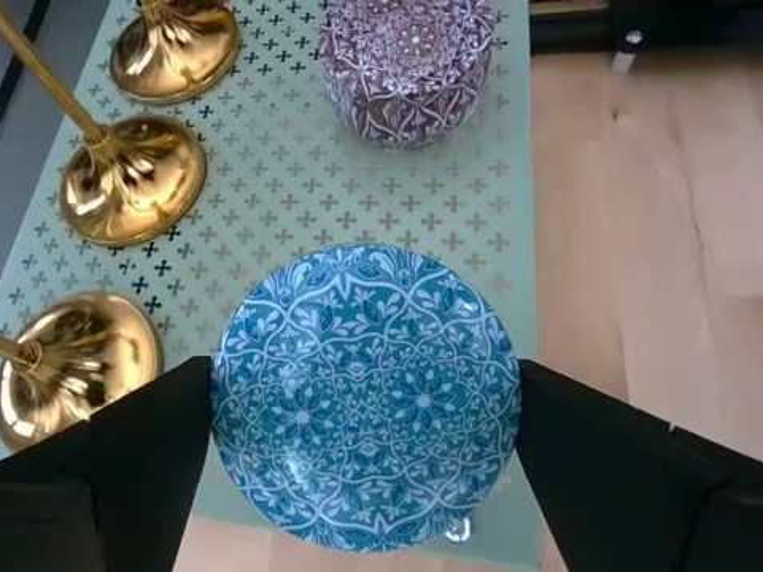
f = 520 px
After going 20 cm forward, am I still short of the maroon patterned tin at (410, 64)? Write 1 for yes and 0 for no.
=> 0
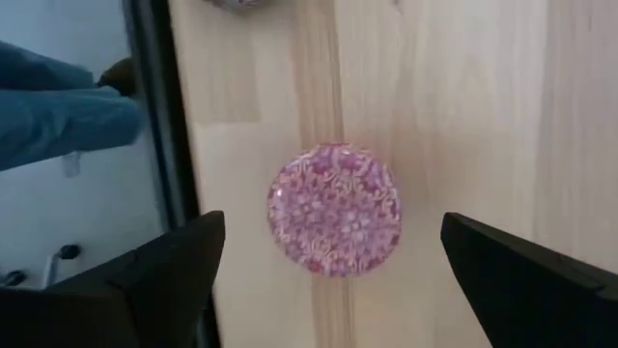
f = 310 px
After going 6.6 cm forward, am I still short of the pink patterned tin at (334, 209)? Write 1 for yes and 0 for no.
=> 0
